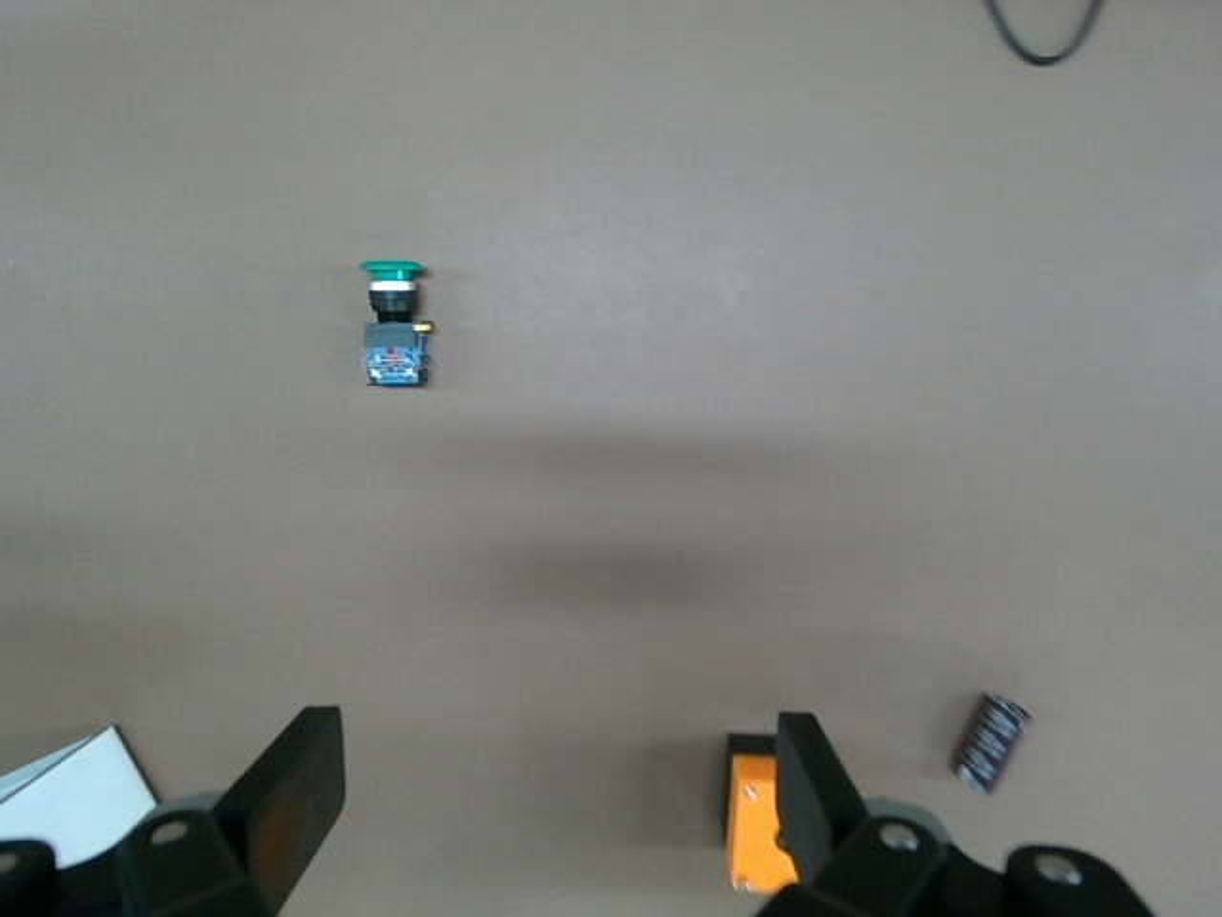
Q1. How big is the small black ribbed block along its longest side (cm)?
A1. approximately 6.6 centimetres

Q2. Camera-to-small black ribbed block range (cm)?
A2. approximately 50.8 centimetres

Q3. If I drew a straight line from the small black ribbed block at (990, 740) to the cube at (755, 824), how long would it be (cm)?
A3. approximately 17.7 centimetres

